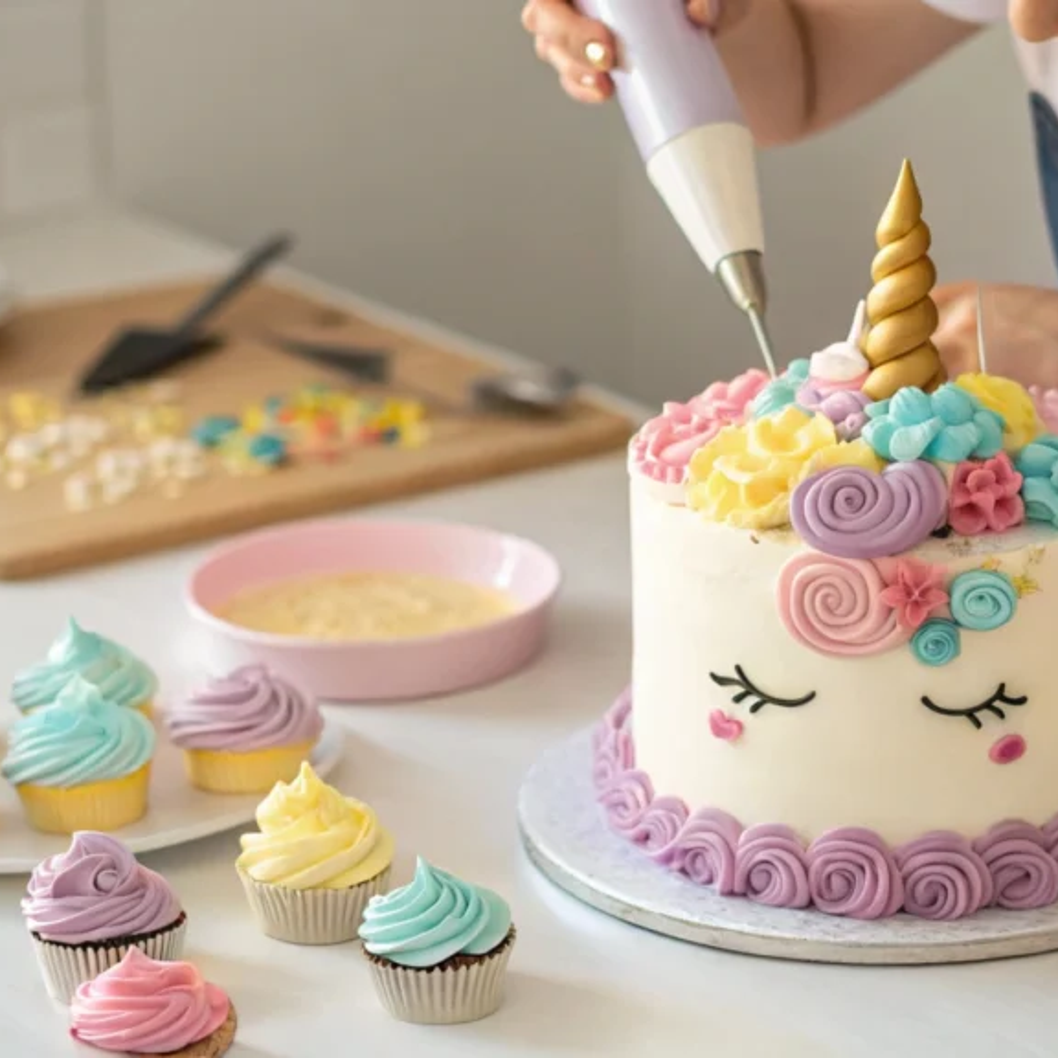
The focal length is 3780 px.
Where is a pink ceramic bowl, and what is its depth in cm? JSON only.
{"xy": [382, 656], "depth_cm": 174.5}
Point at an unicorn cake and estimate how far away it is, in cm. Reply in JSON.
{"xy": [893, 632], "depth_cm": 147.9}
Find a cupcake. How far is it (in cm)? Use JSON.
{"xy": [315, 860], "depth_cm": 150.5}
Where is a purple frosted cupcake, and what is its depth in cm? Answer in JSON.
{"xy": [98, 911], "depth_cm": 145.9}
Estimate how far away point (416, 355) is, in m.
2.268
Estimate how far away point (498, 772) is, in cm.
167.9
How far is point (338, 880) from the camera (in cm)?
150.5
